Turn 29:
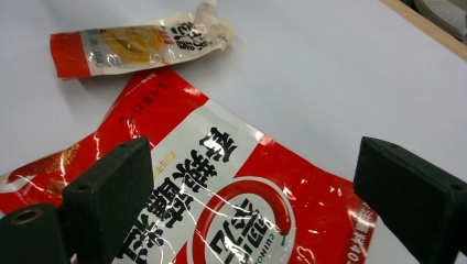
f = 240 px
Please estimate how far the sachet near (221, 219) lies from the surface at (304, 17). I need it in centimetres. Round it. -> ~27 centimeters
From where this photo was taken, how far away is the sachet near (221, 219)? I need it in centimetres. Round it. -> ~16 centimeters
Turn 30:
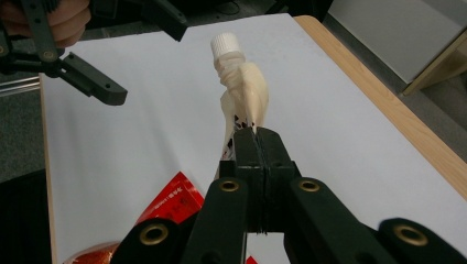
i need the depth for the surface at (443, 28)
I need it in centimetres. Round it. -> ~109 centimeters
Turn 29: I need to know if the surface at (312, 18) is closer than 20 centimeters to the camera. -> Nope
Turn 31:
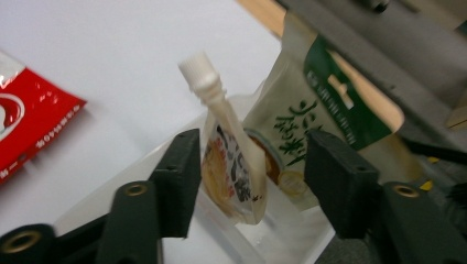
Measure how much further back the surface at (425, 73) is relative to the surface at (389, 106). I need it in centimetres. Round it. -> ~96 centimeters
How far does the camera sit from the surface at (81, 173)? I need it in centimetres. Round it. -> ~24 centimeters
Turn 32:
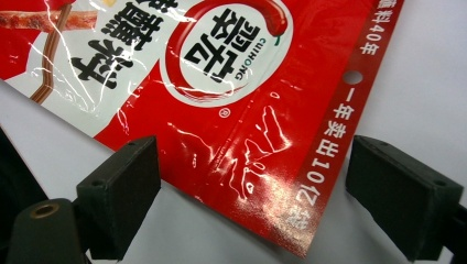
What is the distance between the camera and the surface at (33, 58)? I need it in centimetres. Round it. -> ~12 centimeters
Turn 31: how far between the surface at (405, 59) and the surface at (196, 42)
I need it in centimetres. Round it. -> ~149 centimeters
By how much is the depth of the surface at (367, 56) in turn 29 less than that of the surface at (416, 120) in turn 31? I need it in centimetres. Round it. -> 90 centimeters
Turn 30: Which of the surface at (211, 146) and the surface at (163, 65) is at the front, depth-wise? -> The surface at (211, 146)
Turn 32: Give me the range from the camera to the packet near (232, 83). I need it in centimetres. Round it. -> ~12 centimeters
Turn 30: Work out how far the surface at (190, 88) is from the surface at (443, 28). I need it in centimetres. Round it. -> ~131 centimeters
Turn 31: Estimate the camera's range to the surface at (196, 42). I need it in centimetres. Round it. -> ~35 centimeters
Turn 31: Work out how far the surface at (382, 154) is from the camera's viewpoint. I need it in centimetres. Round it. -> ~14 centimeters
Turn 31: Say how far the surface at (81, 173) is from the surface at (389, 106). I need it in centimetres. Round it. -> ~45 centimeters
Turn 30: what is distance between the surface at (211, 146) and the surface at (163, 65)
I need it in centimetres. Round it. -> ~18 centimeters
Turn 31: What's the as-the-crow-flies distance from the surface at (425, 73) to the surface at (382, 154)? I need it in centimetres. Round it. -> ~161 centimeters
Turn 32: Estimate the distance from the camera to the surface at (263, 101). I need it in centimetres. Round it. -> ~11 centimeters
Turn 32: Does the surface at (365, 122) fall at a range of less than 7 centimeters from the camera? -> Nope
